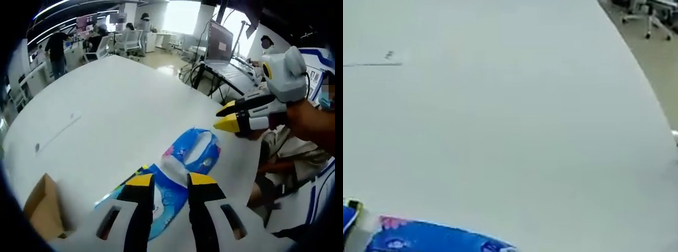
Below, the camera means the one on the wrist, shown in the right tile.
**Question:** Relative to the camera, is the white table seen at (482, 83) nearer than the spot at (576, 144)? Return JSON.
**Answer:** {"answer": false}

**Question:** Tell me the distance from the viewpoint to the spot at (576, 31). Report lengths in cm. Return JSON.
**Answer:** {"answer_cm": 55.8}

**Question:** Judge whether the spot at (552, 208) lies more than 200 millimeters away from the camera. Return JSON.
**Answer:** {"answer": true}

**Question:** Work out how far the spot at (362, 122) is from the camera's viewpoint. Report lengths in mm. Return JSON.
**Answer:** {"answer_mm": 334}

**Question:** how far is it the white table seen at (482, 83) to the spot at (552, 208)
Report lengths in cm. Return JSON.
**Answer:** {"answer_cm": 22.2}

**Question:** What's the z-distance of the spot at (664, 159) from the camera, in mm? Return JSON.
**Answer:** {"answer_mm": 321}

